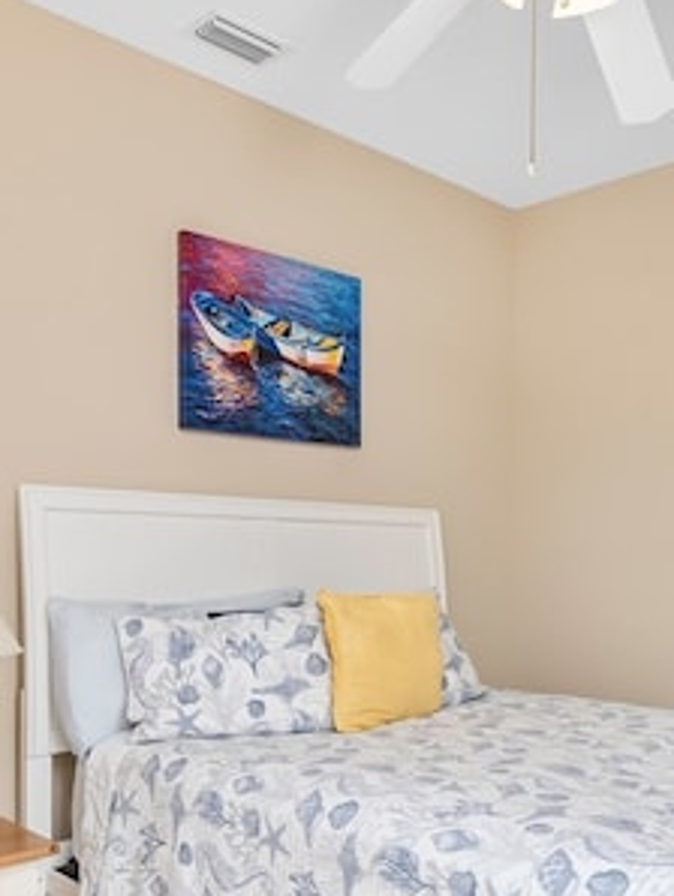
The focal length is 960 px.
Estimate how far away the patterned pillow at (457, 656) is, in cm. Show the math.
Edge pixels: (447, 614), (450, 706)
Physical size ≈ 29.8 cm
Size in the image = sqrt((450 - 447)^2 + (706 - 614)^2) = 92 px
Depth = focal length * physical size / size in the image = 960 * 29.8 / 92 = 311.0 cm
